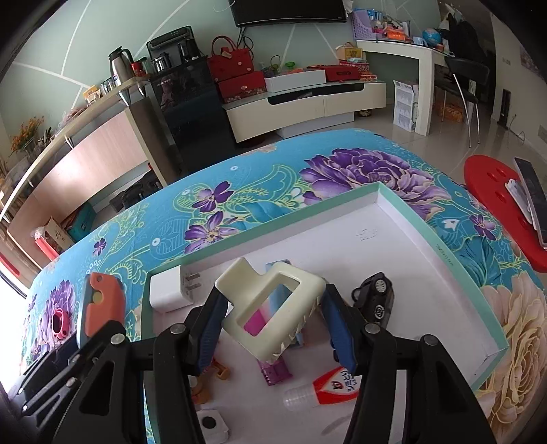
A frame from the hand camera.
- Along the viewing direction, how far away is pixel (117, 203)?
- 1027 mm.
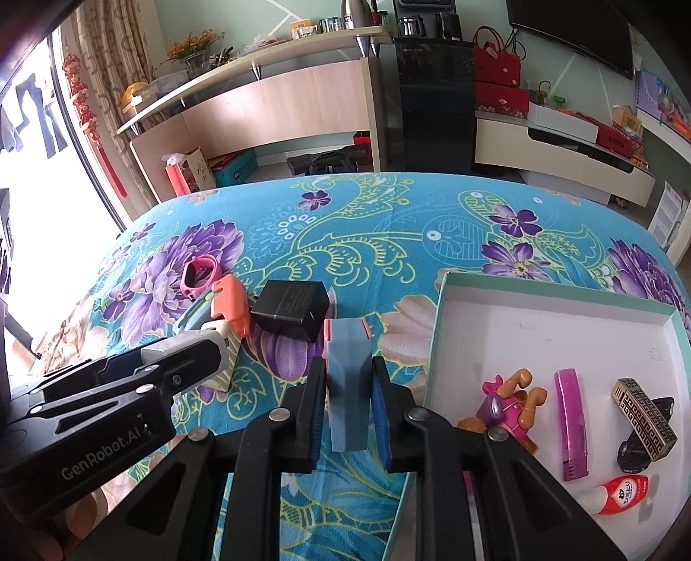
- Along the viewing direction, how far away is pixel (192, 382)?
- 111 mm.
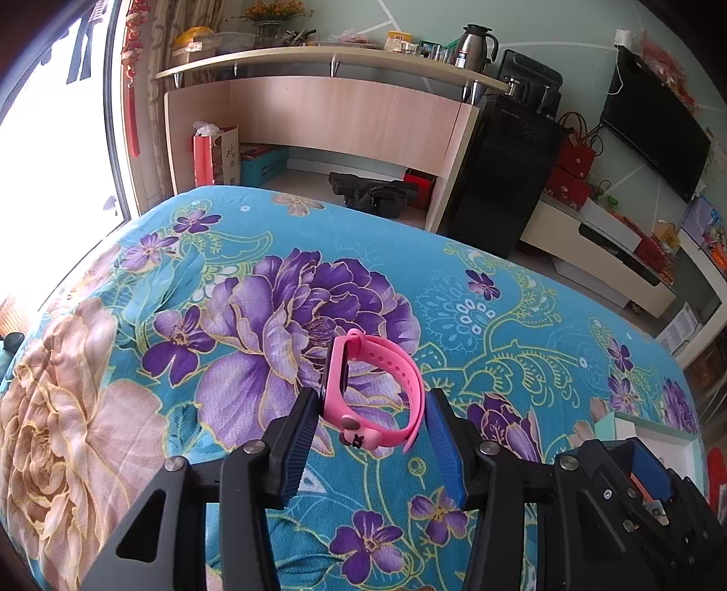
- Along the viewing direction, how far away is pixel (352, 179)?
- 1103 mm.
